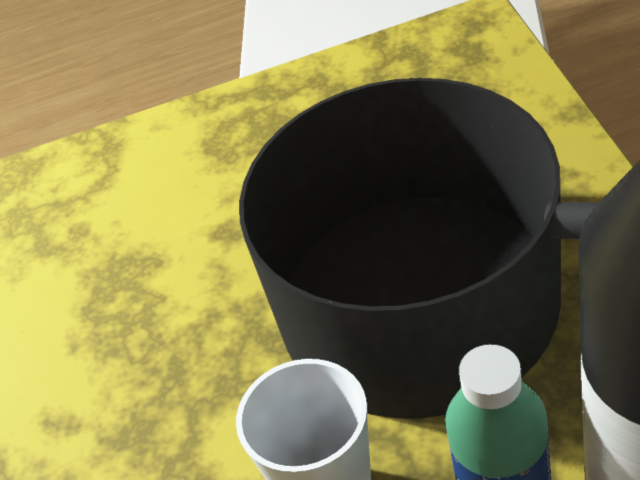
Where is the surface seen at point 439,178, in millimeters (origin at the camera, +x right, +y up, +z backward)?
(87, 45, -840)

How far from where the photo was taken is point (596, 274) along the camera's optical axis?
1.590 feet

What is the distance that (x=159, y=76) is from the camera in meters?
2.464

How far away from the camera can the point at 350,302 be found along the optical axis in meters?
0.803

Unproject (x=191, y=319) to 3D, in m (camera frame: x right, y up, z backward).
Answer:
(-0.092, -0.057, -0.825)

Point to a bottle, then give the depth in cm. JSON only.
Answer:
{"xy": [497, 421], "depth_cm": 57.8}

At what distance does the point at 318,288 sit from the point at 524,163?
169 millimetres

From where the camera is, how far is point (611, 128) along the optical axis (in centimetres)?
211.4

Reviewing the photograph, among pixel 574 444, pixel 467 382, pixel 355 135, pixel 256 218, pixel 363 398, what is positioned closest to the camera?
pixel 467 382

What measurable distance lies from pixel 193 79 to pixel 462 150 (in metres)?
1.689

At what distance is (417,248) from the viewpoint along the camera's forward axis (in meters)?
0.825

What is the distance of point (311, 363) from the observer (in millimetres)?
659

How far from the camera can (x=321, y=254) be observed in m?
0.838

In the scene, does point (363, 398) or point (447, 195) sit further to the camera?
point (447, 195)

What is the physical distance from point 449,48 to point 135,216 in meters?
0.299

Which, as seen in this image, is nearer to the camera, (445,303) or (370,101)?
(445,303)

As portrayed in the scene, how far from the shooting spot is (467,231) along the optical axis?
828mm

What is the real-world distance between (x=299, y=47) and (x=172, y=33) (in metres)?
0.934
